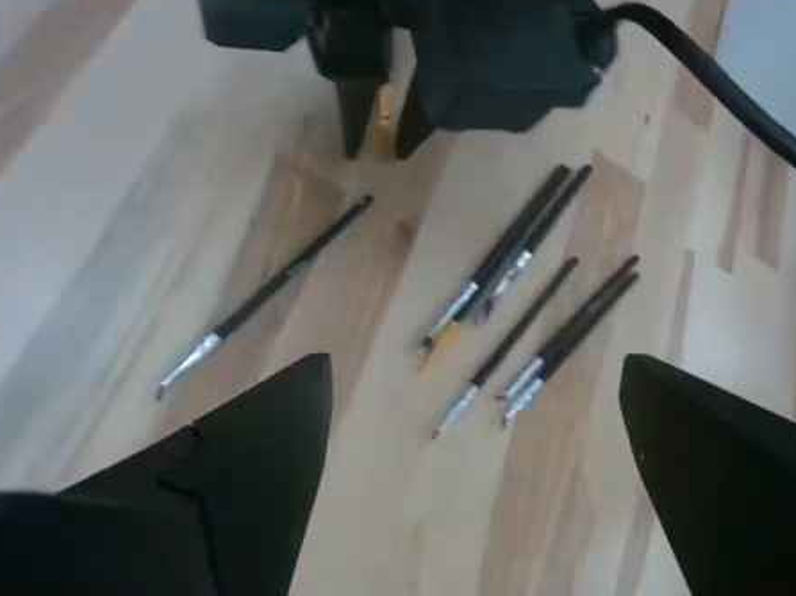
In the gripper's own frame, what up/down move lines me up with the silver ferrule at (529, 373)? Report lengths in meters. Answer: Down: 0.100 m
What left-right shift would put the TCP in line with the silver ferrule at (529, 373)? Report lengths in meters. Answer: Right: 0.040 m
